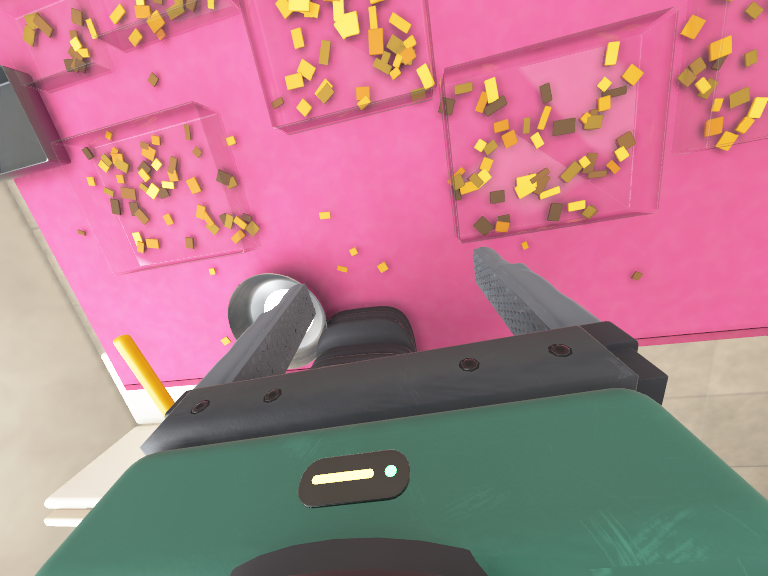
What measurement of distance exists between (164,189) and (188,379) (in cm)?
69.6

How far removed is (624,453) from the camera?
4.1cm

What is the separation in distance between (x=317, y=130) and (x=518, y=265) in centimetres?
77.2

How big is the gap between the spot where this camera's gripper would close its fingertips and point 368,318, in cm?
63.2

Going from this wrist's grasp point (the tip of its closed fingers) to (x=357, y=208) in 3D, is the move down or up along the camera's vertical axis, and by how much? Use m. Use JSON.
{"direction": "up", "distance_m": 0.224}

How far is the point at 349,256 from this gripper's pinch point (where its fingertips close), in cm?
67.0

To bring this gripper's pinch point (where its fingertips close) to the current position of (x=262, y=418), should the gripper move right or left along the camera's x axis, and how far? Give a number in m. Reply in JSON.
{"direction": "left", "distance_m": 0.033}

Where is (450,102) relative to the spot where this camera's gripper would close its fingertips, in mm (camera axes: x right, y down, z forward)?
(158, -447, 489)

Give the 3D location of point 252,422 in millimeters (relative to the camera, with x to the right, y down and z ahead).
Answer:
(-31, 31, 65)

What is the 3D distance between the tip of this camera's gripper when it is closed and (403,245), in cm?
63.8

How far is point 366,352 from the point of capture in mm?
769

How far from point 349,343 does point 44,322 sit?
93.39 inches

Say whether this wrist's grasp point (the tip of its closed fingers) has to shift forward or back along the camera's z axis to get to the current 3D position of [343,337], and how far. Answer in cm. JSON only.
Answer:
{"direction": "forward", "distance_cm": 62.5}

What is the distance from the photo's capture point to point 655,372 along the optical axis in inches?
2.60

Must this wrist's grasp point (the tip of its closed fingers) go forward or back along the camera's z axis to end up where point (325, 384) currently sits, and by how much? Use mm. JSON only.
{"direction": "back", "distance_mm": 114}

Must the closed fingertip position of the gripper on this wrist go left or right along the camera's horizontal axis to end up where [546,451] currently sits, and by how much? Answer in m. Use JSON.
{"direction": "right", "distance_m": 0.022}

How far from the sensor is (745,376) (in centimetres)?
155.2

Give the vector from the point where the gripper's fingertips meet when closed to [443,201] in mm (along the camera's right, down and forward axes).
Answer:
(159, -233, 573)

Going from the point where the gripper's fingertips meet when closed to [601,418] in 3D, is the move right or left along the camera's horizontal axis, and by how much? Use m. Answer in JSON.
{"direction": "right", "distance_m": 0.033}

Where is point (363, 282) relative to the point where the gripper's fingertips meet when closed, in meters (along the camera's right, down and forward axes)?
(-0.067, -0.014, 0.675)
